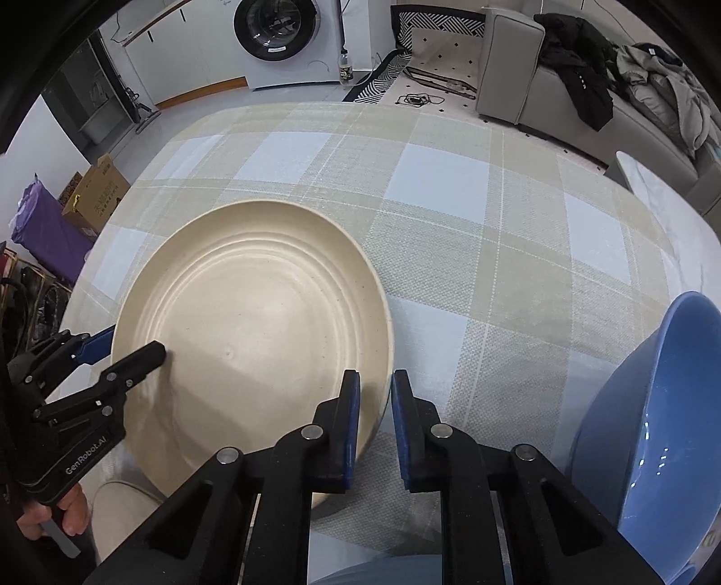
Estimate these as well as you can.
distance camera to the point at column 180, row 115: 130.1 centimetres
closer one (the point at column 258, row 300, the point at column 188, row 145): The point at column 258, row 300
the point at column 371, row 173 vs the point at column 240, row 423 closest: The point at column 240, row 423
